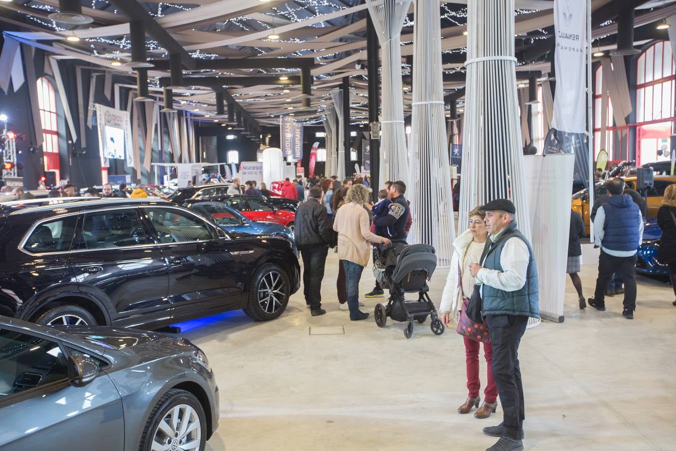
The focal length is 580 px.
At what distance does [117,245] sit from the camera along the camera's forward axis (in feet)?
19.5

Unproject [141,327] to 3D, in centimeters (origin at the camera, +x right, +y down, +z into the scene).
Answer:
(-205, 106, 603)

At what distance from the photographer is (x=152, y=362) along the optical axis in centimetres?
332

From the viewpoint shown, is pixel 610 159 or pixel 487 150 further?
pixel 610 159

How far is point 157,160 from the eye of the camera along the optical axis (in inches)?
1796

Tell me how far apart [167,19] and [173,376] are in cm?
1766

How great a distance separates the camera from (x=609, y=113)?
2989cm

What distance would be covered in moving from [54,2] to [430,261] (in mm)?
15916

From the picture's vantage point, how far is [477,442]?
4066 millimetres

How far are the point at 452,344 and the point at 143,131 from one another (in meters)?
40.2

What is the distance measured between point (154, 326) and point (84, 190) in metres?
16.1

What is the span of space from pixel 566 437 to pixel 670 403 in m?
1.23

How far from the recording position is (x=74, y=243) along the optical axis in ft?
18.3

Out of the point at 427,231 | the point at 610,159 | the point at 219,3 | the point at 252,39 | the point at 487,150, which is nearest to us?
the point at 487,150

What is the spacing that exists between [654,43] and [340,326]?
26.3 m

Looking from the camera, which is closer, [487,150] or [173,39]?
[487,150]

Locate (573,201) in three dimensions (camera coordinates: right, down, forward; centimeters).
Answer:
(587, -61, 1440)

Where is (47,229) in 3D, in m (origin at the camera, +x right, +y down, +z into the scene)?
(-2.73, 0.04, 5.44)

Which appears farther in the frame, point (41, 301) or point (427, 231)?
point (427, 231)

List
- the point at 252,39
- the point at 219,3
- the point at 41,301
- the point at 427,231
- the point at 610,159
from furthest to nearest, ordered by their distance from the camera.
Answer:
the point at 610,159 → the point at 252,39 → the point at 219,3 → the point at 427,231 → the point at 41,301

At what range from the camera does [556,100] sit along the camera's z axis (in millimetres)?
7680

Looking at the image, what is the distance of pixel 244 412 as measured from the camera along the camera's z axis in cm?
467

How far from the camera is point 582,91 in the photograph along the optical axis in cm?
780
